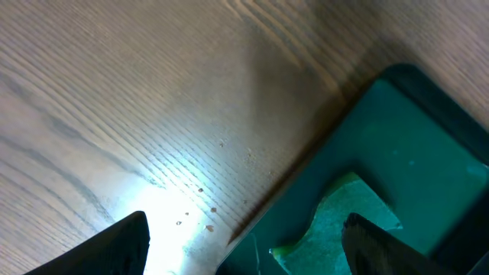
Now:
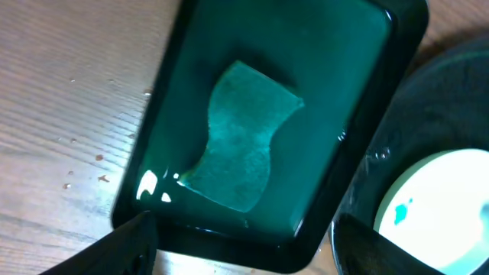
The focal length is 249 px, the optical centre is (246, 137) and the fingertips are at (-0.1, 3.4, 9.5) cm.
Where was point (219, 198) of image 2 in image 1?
out of view
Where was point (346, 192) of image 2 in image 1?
out of view
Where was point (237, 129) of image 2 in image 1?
[339, 229]
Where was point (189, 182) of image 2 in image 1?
[284, 260]
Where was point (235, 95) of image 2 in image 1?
[347, 202]
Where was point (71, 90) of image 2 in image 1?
[217, 152]
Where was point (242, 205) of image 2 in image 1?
out of view
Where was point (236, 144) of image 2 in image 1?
[334, 241]
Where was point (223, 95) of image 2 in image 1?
[337, 199]
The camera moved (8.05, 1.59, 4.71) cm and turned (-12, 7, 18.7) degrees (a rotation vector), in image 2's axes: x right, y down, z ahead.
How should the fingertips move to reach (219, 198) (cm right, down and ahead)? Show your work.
In image 1: out of view, so can't triangulate
Depth ≈ 21.4 cm
Right of the camera = (x - centre x) * depth / focal length = (219 - 246) * 21.4 / 249 = -2.3 cm
Down from the camera = (y - centre y) * depth / focal length = (198 - 137) * 21.4 / 249 = 5.2 cm
Offset = (right, down, depth) - fingertips = (-2.3, 5.2, 21.4) - (-0.1, 3.4, 9.5) = (-2.2, 1.8, 11.9) cm
Between the fingers? no
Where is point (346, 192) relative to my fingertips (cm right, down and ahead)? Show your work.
In image 1: out of view, so can't triangulate
Depth ≈ 22.7 cm
Right of the camera = (x - centre x) * depth / focal length = (346 - 246) * 22.7 / 249 = 9.1 cm
Down from the camera = (y - centre y) * depth / focal length = (192 - 137) * 22.7 / 249 = 5.0 cm
Offset = (right, down, depth) - fingertips = (9.1, 5.0, 22.7) - (-0.1, 3.4, 9.5) = (9.2, 1.6, 13.2) cm
Between the fingers? no
